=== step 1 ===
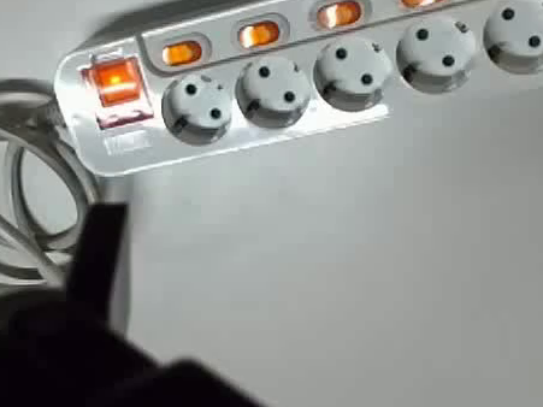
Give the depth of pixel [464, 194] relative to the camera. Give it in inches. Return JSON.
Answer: {"estimate_in": 20.1}
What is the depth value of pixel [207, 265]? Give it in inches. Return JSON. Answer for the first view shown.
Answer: {"estimate_in": 21.6}
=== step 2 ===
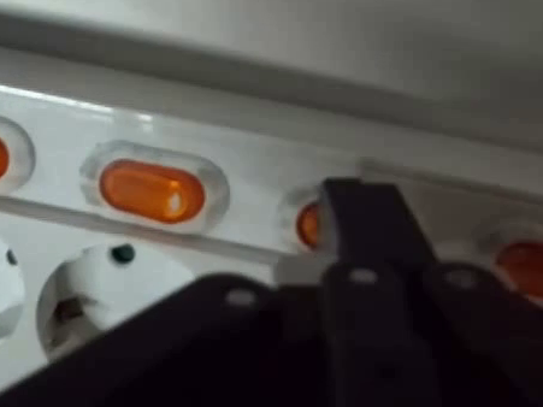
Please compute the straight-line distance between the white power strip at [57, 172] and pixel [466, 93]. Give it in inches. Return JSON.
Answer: {"estimate_in": 3.9}
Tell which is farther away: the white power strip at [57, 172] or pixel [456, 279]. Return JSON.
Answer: {"estimate": "white power strip at [57, 172]"}
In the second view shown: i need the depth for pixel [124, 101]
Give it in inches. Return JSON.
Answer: {"estimate_in": 7.5}
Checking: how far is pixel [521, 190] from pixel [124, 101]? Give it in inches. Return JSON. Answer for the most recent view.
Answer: {"estimate_in": 3.4}
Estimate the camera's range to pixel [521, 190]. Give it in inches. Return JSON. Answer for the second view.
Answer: {"estimate_in": 7.5}
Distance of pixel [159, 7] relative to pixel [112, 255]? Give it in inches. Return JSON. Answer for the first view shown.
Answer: {"estimate_in": 14.7}
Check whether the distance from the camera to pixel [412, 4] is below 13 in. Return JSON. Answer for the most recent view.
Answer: {"estimate": true}
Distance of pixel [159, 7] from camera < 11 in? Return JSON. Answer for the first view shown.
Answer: {"estimate": false}
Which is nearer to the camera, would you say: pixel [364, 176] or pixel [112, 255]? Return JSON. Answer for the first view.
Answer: {"estimate": "pixel [112, 255]"}
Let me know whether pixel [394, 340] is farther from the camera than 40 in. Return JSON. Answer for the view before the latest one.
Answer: {"estimate": false}
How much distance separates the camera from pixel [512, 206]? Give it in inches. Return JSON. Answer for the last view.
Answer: {"estimate_in": 7.5}
